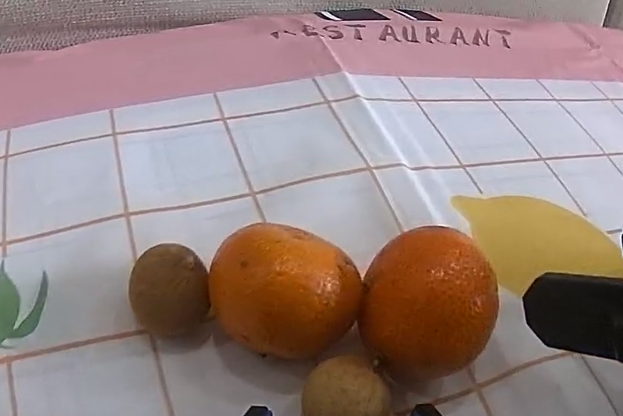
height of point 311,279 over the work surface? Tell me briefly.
Its height is 0.036 meters.
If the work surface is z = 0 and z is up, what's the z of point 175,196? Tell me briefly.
Its height is 0.000 meters.
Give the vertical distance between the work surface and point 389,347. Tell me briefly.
Its height is 0.023 meters.
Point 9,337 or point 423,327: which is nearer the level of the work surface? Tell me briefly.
Point 9,337 is lower.
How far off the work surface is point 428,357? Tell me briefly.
It's 0.024 meters up.
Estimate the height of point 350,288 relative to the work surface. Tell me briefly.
Its height is 0.031 meters.
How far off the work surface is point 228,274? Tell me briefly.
Its height is 0.033 meters.
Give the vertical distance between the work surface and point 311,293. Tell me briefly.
It's 0.034 meters up.
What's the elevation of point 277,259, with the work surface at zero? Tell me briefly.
Its height is 0.038 meters.
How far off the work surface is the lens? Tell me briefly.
It's 0.165 meters up.
